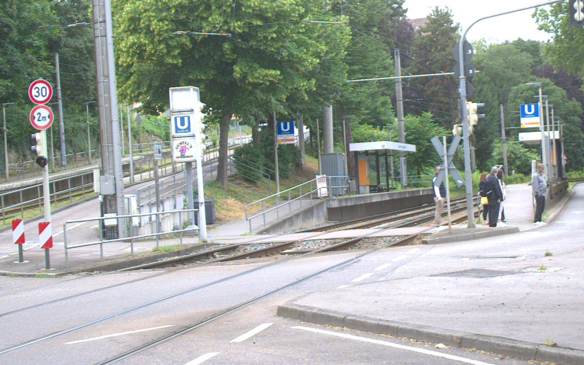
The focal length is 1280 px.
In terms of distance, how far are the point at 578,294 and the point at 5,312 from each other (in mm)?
7463

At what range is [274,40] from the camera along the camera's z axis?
153ft

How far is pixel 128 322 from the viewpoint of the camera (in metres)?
14.9

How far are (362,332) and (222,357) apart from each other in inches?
76.0

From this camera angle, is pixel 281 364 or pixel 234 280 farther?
pixel 234 280

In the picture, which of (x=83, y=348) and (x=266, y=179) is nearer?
(x=83, y=348)

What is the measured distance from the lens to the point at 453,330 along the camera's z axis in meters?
11.7

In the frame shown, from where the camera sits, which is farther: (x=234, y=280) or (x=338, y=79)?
(x=338, y=79)

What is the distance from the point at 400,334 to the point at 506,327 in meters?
0.99

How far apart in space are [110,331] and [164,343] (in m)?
1.60

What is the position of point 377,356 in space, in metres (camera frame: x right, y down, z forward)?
(0.74, 1.48, 10.98)

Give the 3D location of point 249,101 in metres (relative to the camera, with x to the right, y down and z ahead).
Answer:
(-1.61, -3.06, 48.76)

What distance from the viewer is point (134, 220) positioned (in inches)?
1346

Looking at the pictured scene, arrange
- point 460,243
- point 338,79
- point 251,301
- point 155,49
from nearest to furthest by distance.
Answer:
point 251,301
point 460,243
point 155,49
point 338,79

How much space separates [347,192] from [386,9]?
15723 millimetres

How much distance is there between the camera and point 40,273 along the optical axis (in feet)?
79.5

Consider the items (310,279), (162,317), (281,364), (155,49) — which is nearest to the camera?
(281,364)

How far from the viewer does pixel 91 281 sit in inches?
881

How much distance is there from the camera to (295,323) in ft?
45.0

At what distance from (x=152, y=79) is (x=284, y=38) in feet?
17.1

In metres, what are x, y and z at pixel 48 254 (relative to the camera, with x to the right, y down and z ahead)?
(-5.54, 1.62, 29.18)

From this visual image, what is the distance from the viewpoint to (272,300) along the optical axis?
659 inches

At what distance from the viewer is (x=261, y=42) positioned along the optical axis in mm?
47054
